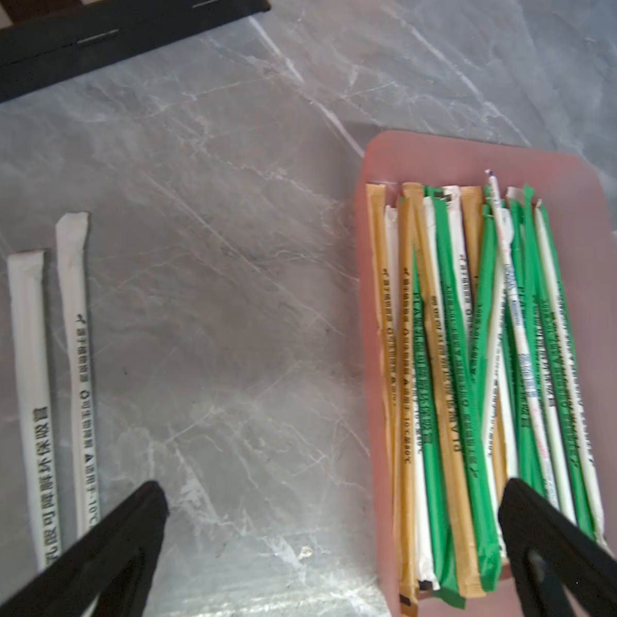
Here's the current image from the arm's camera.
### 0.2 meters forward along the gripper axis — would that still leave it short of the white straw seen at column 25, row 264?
no

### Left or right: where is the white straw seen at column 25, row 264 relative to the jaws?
left

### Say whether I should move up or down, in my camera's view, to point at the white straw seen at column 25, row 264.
up

